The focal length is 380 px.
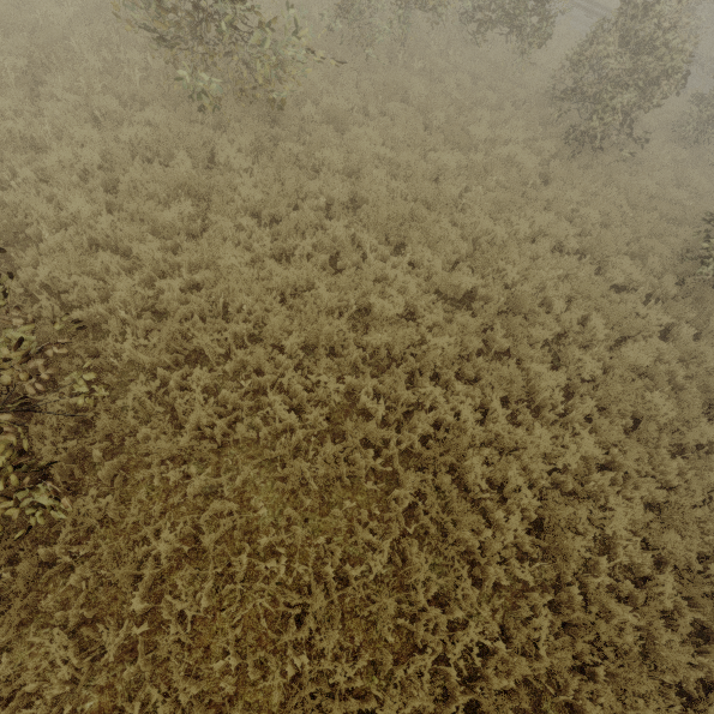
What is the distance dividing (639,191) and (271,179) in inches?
402

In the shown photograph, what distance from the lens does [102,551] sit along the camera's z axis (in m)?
4.71

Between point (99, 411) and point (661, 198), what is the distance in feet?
51.4

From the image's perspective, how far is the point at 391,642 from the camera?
4889 millimetres

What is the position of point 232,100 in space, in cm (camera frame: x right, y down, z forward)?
(-286, -589, 899)

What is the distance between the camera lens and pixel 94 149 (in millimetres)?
7740

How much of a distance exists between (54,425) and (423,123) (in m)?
11.4

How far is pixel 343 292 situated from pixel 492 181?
6.00m

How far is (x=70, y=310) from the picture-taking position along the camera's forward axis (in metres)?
6.24

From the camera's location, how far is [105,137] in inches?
311

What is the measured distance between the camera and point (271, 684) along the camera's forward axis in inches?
172

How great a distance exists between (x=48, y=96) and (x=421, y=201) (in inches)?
325

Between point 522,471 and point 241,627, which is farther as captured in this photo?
point 522,471

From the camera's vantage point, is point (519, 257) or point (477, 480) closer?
point (477, 480)

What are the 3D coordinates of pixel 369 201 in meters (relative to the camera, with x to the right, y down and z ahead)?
(0.28, -3.55, 8.82)

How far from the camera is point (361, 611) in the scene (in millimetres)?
4804

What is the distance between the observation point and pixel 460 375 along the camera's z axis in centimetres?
723

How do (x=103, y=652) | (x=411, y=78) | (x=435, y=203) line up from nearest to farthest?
(x=103, y=652) < (x=435, y=203) < (x=411, y=78)

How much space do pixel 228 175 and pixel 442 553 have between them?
8077 mm

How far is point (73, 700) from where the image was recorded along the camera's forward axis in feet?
13.3

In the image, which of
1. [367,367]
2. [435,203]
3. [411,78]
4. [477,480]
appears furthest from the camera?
[411,78]

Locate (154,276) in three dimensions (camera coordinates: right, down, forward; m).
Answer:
(-3.44, -1.36, 6.62)

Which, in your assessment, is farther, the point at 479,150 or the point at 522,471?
the point at 479,150
